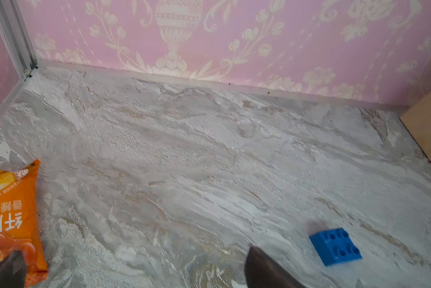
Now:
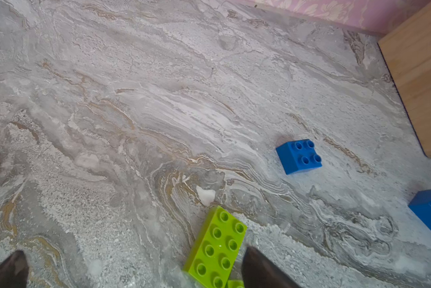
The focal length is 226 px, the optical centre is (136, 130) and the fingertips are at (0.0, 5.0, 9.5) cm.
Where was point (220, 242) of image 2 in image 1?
out of view
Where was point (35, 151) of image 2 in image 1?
[81, 245]
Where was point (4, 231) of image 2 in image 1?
out of view
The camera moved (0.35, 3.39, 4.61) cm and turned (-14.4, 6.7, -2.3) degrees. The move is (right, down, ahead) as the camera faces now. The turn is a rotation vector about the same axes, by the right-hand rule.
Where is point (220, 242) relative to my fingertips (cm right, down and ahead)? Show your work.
In image 1: out of view, so can't triangulate
Depth by eye ≈ 20.4 cm
Right of the camera ≈ 7.6 cm
Down from the camera ≈ 9.5 cm
Offset = (right, down, depth) - fingertips = (7.6, 9.5, 20.4) - (0.0, 5.0, 9.5) = (7.6, 4.5, 10.9) cm
Would the fingertips close on that exact spot? no
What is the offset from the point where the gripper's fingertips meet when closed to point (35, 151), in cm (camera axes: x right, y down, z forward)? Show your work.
In image 1: (81, 245)
Lens distortion: small, but non-square pixels can throw off triangulation
Depth by eye ≈ 23.3 cm
Right of the camera ≈ -10.3 cm
Down from the camera ≈ 2.0 cm
Offset = (right, down, depth) - fingertips = (-10.3, 2.0, 23.3) - (0.0, 5.0, 9.5) = (-10.3, -3.0, 13.8) cm
Would the fingertips close on that exact spot? no
